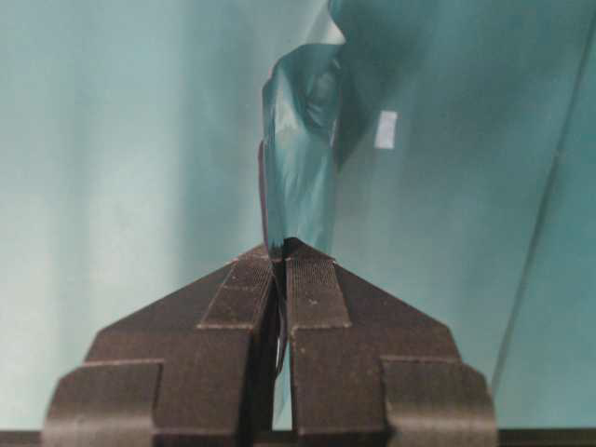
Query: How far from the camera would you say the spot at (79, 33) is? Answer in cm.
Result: 27.8 centimeters
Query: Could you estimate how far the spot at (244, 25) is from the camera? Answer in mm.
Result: 278 millimeters
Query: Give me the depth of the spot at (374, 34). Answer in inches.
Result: 11.0 inches
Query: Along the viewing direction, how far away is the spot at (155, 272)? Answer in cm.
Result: 33.3 centimeters
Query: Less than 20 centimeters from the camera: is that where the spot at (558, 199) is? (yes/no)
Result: No
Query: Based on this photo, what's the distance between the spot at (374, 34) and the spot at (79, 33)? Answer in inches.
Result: 5.4 inches
